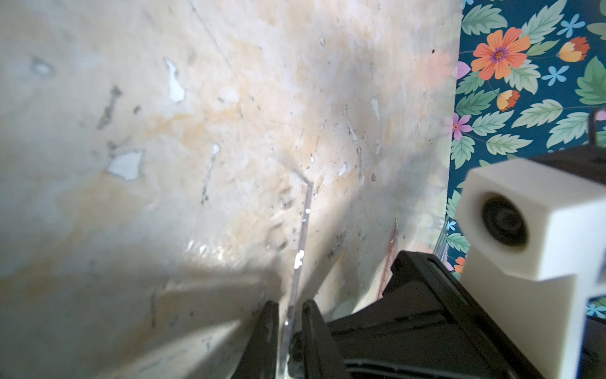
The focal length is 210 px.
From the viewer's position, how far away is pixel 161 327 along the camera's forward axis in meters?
0.06

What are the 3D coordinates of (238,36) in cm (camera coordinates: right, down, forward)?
(-1.8, -4.9, 7.2)

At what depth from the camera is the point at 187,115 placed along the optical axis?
0.206 ft

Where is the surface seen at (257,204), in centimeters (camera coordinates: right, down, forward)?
(-1.4, 0.5, 8.5)

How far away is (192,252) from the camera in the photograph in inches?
2.67

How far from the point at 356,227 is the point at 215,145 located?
0.386 ft

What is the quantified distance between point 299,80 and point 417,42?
196 mm

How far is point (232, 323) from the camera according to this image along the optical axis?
0.269 feet

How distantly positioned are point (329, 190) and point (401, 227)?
0.16m

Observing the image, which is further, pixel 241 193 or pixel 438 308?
pixel 438 308

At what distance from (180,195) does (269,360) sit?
55mm

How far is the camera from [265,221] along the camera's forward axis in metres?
0.09

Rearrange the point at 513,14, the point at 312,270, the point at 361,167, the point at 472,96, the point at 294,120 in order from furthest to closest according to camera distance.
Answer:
the point at 472,96 > the point at 513,14 > the point at 361,167 > the point at 312,270 > the point at 294,120

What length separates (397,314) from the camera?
10.5cm

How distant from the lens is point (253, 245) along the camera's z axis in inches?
3.38

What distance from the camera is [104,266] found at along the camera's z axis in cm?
5.2

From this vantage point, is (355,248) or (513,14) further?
(513,14)

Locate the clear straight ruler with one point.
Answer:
(300, 250)
